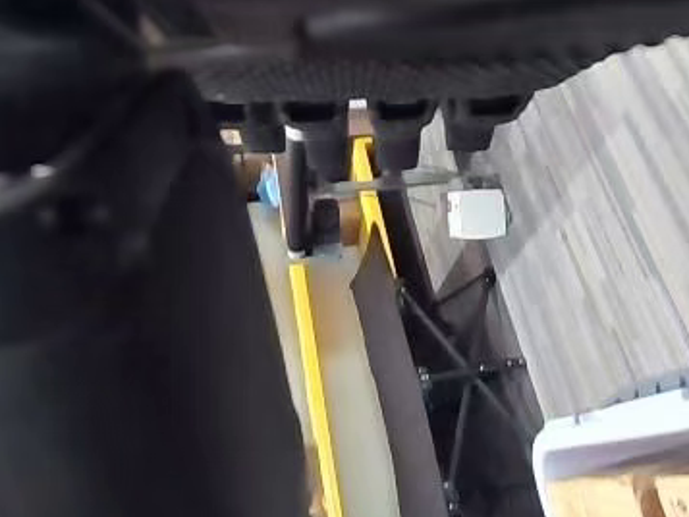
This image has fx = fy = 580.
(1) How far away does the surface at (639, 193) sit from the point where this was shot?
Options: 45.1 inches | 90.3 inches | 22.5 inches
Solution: 45.1 inches
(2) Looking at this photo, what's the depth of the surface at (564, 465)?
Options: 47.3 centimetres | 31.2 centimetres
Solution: 47.3 centimetres
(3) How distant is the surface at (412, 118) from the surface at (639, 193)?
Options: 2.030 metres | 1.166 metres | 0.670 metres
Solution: 1.166 metres
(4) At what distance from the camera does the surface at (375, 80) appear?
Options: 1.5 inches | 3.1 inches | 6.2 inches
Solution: 3.1 inches
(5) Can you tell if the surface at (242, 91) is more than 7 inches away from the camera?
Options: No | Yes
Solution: No
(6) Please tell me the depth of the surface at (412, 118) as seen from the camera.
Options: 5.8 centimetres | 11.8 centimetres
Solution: 11.8 centimetres
